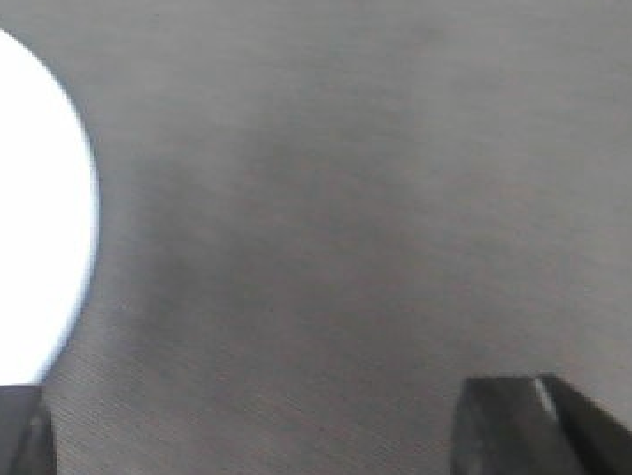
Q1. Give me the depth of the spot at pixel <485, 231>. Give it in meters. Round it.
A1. 0.32 meters

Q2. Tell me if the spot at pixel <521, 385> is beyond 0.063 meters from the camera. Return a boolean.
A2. True

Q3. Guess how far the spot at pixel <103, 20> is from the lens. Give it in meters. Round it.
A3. 0.34 meters

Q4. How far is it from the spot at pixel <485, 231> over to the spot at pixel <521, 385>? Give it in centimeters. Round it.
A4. 21 centimeters

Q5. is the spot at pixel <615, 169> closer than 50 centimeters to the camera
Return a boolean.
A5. True

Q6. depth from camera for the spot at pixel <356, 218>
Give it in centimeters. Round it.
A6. 32 centimeters

